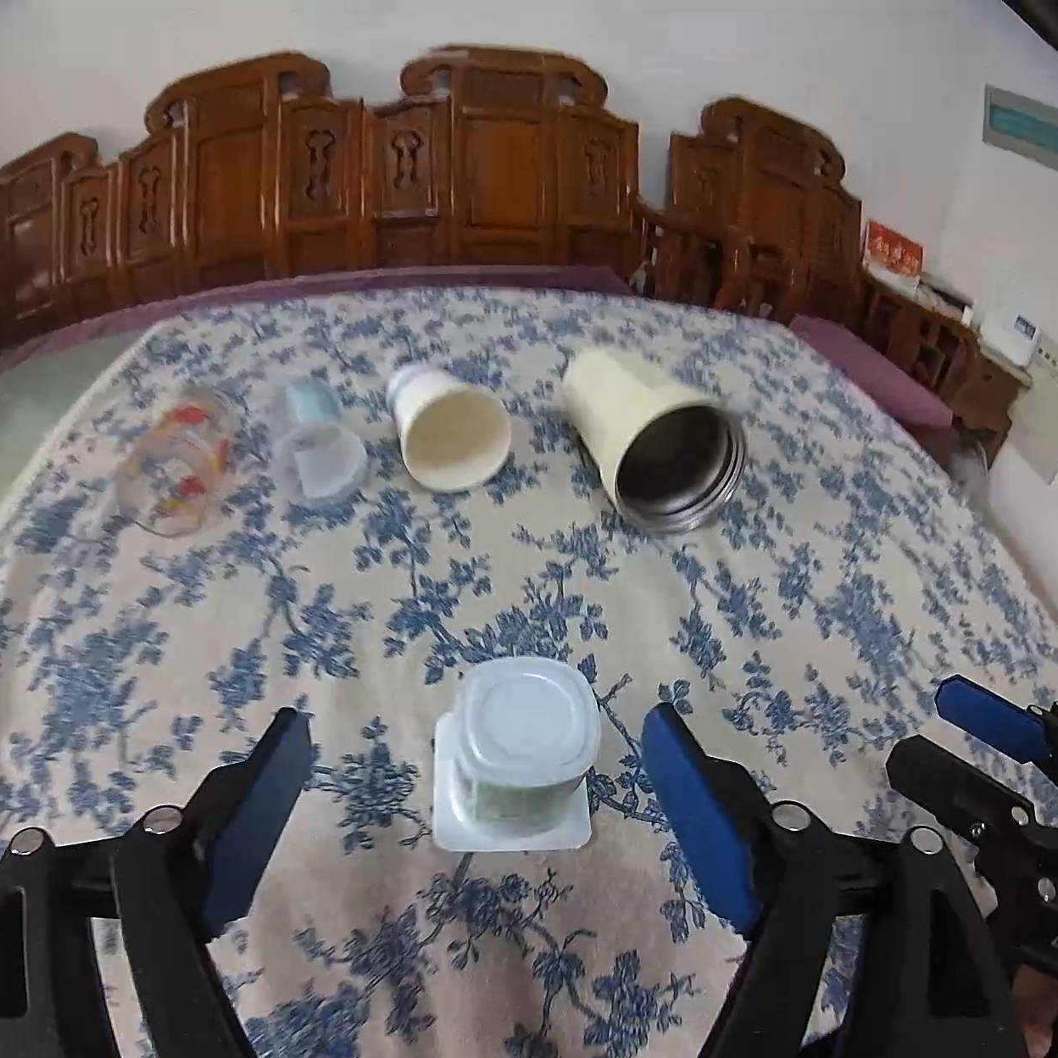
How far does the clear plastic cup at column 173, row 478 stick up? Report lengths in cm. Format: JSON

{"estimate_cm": 5.7}

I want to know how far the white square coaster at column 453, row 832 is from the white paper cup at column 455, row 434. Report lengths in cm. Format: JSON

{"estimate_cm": 22.6}

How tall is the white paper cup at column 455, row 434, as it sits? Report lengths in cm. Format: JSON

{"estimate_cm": 6.5}

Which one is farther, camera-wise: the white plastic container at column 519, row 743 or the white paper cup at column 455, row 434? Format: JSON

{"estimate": "white paper cup"}

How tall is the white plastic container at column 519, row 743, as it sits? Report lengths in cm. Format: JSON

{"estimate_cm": 6.2}

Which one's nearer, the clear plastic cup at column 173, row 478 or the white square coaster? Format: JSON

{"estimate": "white square coaster"}

